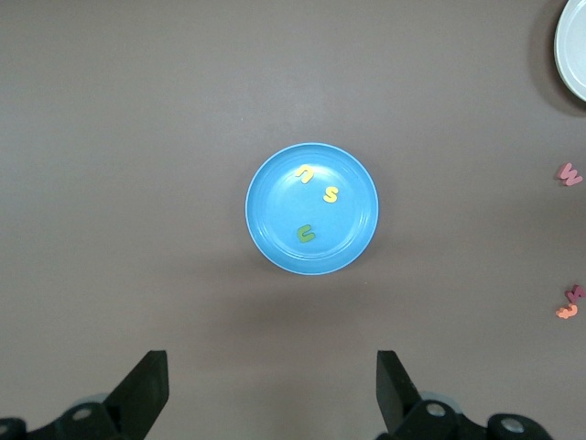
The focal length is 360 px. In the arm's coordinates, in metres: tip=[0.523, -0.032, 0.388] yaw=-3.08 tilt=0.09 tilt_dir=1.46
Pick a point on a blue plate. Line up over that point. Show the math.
Blue plate: at (312, 201)
Going straight down, the gripper lands at: (292, 220)
Offset right in the picture: about 0.031 m
Offset up in the picture: about 0.029 m
Picture right, in the arm's axes = (cos(yaw), sin(yaw)) = (cos(-3.08), sin(-3.08)) = (-0.998, -0.062)
Picture up, in the arm's axes = (-sin(yaw), cos(yaw)) = (0.062, -0.998)
Move = offset right * picture right + offset up * picture up = 0.031 * (-0.998, -0.062) + 0.029 * (0.062, -0.998) = (-0.029, -0.031) m
Target = tip + move = (0.523, -0.032) + (-0.029, -0.031) = (0.494, -0.063) m
Distance to move = sqrt((-0.029)^2 + (-0.031)^2) = 0.042 m
Lined up before the move (within 0.02 m)? 0.042 >= 0.02, so no
